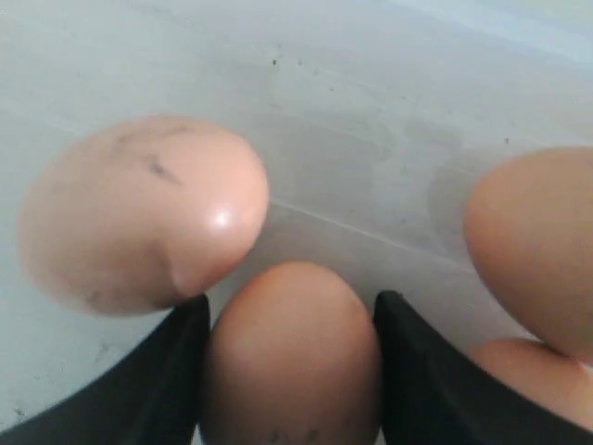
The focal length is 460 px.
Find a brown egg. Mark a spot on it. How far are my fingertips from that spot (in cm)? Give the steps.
Where the fingertips would meet: at (293, 324), depth ≈ 12.0 cm
Brown egg: at (293, 371), depth ≈ 8.8 cm
Forward = object depth − fingertip depth = 8.8 − 12.0 = -3.2 cm
Right of the fingertips ≈ 0.0 cm
Down from the fingertips ≈ 0.0 cm
Straight-line distance = √(forward² + right² + down²) = √((-3.2)² + 0.0² + 0.0²) = 3.2 cm
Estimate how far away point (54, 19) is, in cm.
12.6
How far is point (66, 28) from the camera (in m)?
0.13
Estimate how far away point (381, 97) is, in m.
0.12
